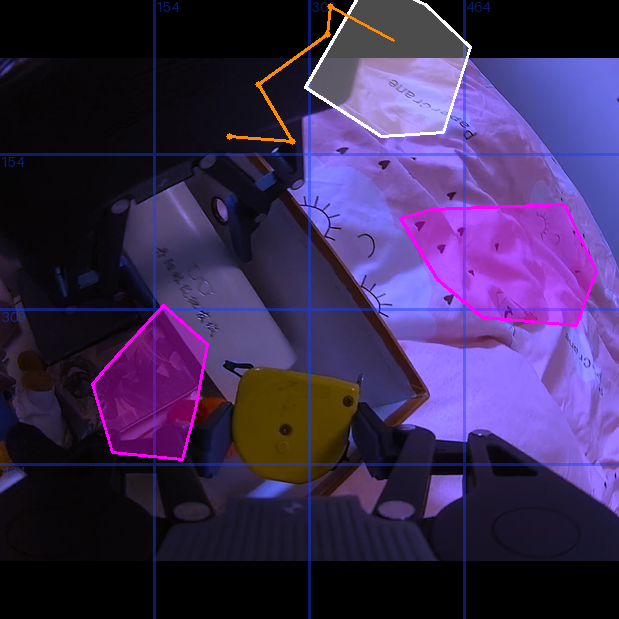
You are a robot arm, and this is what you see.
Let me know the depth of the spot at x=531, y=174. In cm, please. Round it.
About 54 cm
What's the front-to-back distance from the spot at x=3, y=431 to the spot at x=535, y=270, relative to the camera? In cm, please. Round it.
About 36 cm
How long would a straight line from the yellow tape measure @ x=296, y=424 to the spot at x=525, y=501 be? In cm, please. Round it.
About 9 cm
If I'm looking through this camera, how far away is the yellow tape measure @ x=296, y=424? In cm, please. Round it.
About 13 cm
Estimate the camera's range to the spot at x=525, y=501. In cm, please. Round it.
About 5 cm
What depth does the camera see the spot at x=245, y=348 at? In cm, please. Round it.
About 22 cm
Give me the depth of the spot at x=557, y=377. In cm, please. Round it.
About 42 cm
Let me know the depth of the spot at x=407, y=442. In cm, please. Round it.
About 9 cm
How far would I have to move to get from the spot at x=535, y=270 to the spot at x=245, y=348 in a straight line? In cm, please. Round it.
About 51 cm
